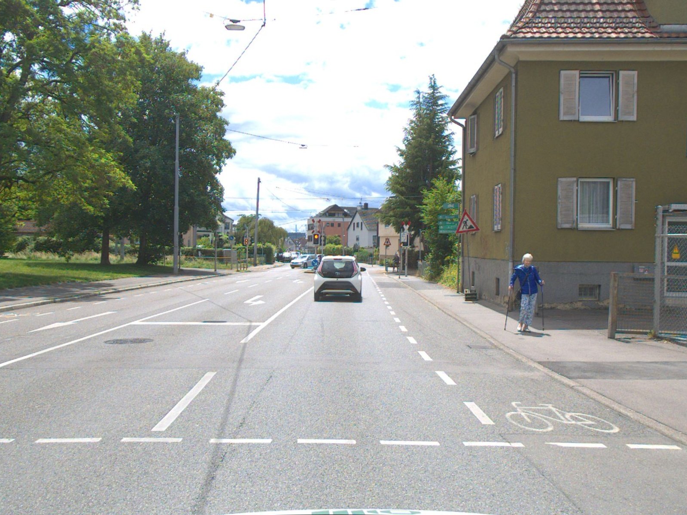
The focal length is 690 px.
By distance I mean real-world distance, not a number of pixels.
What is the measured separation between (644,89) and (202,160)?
35153mm

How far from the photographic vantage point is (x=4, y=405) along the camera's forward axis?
22.6ft

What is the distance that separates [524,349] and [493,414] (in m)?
5.00

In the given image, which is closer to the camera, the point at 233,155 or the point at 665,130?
the point at 665,130

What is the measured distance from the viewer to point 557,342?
12707mm

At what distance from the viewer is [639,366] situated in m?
9.99

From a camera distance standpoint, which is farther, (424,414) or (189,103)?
(189,103)

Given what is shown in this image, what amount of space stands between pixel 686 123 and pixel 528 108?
13.7 feet

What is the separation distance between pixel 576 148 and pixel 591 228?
208cm

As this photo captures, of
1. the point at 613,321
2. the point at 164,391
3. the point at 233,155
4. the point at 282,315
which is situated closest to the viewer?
the point at 164,391

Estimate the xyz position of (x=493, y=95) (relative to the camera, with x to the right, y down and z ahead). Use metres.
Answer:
(4.81, -4.93, 22.24)

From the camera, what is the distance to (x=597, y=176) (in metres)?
18.7

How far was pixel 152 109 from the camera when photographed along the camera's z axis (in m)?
48.2

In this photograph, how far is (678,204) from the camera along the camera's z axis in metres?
17.9

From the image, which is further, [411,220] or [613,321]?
[411,220]

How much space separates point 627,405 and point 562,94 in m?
13.0

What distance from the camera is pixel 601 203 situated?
62.4ft

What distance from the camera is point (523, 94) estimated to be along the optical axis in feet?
61.5

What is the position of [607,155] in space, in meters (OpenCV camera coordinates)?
(7.08, -2.60, 18.70)

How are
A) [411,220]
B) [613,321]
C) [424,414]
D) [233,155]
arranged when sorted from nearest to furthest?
[424,414], [613,321], [233,155], [411,220]

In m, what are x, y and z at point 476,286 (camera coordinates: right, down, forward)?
(4.80, 0.99, 25.08)

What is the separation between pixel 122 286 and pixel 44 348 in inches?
808

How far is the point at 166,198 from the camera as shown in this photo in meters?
47.1
